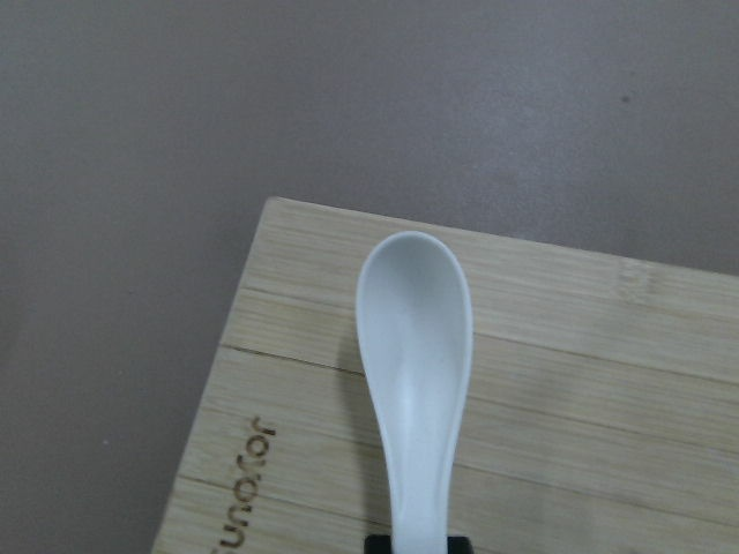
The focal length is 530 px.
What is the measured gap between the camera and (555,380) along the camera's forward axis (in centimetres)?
18.0

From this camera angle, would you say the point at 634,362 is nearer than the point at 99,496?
Yes

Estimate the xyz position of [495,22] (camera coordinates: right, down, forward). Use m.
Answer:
(0.067, -0.136, 0.286)

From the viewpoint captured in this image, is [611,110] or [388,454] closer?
[388,454]

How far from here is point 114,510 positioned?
0.202 metres

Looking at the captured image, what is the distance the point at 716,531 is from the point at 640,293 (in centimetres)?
7.8

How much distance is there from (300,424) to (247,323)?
1.63 inches

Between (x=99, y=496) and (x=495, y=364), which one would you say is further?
(x=99, y=496)

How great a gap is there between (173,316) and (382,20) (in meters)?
0.191

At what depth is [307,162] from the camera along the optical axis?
25.8cm

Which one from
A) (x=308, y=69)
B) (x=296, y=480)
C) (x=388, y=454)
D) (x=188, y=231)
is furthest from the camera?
(x=308, y=69)

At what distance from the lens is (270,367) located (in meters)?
0.187

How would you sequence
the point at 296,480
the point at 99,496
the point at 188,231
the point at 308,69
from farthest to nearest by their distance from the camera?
the point at 308,69 > the point at 188,231 > the point at 99,496 > the point at 296,480

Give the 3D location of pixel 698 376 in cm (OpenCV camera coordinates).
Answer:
(11.0, 3.4, 17.8)

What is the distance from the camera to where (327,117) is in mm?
268

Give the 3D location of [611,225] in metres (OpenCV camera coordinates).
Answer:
(0.106, -0.022, 0.236)

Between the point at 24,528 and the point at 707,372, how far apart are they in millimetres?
254

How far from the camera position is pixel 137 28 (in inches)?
11.74

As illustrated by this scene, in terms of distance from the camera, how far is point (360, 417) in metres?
0.178

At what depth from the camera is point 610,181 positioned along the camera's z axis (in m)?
0.245

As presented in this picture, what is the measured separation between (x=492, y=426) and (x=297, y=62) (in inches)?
8.24

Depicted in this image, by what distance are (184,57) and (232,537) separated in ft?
0.789

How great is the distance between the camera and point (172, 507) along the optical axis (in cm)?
17.3
